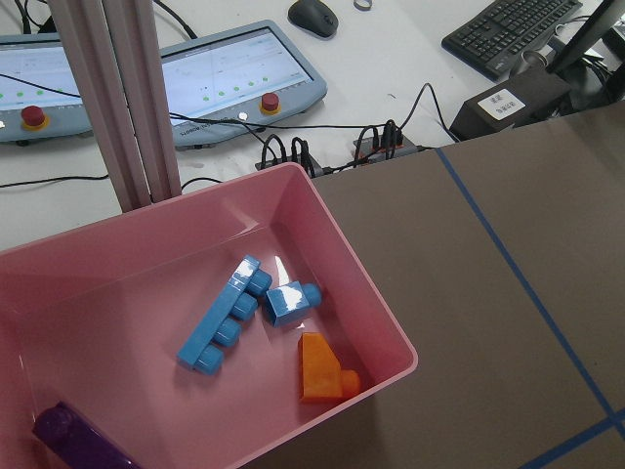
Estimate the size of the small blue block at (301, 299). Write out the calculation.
Actual size: about 5.9 cm
Edge pixels: (267, 310), (320, 293)
Apparent size = sqrt((320 - 267)^2 + (310 - 293)^2) = 56 px
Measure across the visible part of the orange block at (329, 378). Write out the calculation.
Actual size: about 5.2 cm
Edge pixels: (328, 345), (330, 401)
Apparent size = sqrt((330 - 328)^2 + (401 - 345)^2) = 56 px
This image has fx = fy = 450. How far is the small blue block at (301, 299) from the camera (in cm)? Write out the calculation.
Distance from the camera = focal length * actual size / apparent size = 450 * 5.9 / 56 = 47.4 cm
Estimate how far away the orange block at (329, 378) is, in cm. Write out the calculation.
Distance from the camera = focal length * actual size / apparent size = 450 * 5.2 / 56 = 41.8 cm
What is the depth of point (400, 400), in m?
0.47
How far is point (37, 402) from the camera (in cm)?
42.0
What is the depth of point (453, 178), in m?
0.64
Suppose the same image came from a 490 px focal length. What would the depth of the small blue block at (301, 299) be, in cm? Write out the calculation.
Distance from the camera = focal length * actual size / apparent size = 490 * 5.9 / 56 = 51.6 cm
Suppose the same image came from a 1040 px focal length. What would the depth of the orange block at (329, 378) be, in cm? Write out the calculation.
Distance from the camera = focal length * actual size / apparent size = 1040 * 5.2 / 56 = 96.6 cm
